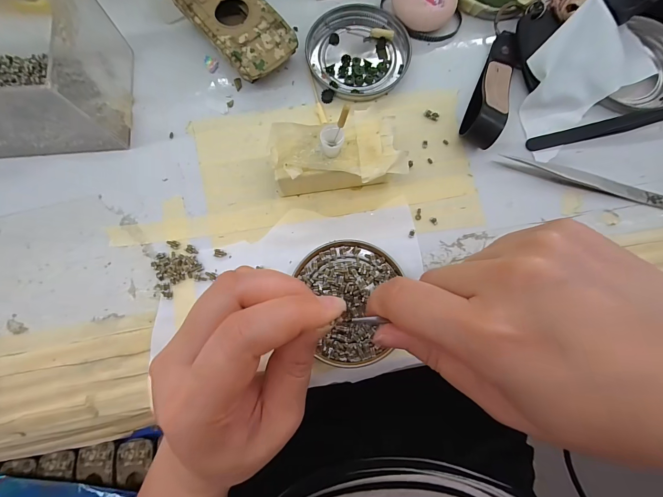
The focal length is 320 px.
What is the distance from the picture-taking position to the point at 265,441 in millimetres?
141

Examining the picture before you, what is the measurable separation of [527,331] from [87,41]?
332mm

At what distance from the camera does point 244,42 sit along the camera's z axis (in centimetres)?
22.4

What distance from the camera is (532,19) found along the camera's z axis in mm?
234

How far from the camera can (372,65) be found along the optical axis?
0.810ft

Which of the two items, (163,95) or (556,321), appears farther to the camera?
(163,95)

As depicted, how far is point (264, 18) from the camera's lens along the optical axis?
22.7 cm

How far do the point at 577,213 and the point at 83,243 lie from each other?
0.35 metres

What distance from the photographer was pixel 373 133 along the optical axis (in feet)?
0.66

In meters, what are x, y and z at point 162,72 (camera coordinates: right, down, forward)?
(-0.133, -0.139, 0.246)

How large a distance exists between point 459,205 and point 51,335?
11.53 inches

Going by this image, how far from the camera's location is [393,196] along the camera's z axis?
228 mm

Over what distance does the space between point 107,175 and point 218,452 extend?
0.21 metres

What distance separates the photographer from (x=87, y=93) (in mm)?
237

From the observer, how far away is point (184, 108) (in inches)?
9.47

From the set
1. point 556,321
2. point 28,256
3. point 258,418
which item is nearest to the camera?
point 556,321

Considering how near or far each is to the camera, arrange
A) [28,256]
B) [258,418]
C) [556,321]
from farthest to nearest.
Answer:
[28,256]
[258,418]
[556,321]

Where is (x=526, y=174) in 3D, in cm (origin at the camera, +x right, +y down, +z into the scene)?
(14.3, -5.5, 23.2)

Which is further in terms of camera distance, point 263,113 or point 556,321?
point 263,113

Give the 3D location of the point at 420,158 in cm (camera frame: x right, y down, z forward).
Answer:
(6.6, -6.7, 23.4)

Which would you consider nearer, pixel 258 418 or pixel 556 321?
pixel 556 321

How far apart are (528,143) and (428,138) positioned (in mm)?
74

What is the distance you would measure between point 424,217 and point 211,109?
180 mm
